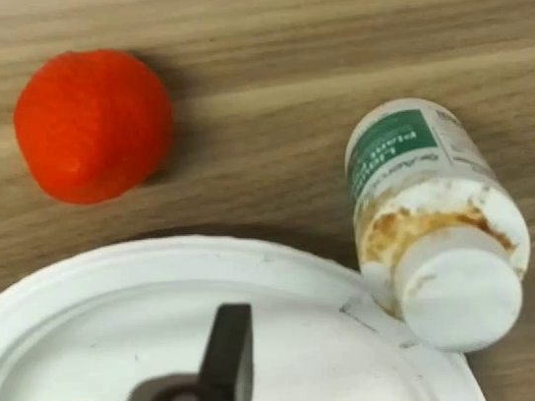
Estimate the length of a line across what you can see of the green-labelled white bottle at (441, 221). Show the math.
Physical size ≈ 3.8 cm
Edge pixels: (363, 273), (500, 182)
Apparent size = √((500 - 363)² + (273 - 182)²) = 164 px
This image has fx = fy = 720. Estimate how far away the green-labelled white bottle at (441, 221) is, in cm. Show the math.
Distance = focal length × physical size / apparent size = 720 × 3.8 / 164 = 16.7 cm
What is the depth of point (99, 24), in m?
0.226
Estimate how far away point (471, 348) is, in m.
0.165
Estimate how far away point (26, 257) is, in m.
0.259
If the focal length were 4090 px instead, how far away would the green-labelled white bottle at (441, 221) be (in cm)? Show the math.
Distance = focal length × physical size / apparent size = 4090 × 3.8 / 164 = 94.8 cm
